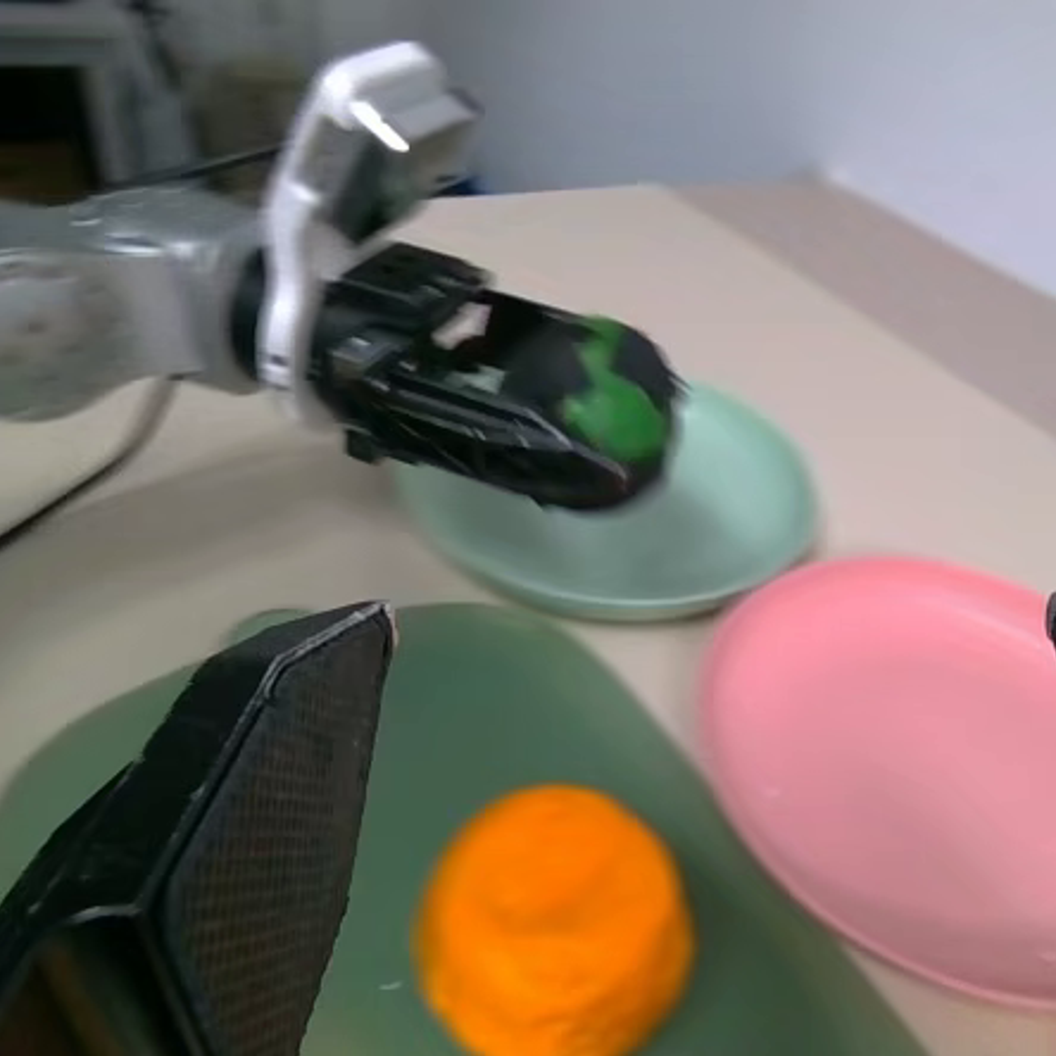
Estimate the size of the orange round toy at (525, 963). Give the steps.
Real size: about 6.7 cm
Opposite edges: (453, 1036), (653, 836)
Size in the image = sqrt((653 - 453)^2 + (1036 - 836)^2) = 283 px
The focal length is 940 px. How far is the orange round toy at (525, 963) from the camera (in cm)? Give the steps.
Distance = focal length * real size / size in the image = 940 * 6.7 / 283 = 22.3 cm
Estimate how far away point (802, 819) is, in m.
0.311
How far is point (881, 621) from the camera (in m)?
0.391
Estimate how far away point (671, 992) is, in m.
0.233
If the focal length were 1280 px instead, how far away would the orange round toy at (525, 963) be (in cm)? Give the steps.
Distance = focal length * real size / size in the image = 1280 * 6.7 / 283 = 30.3 cm
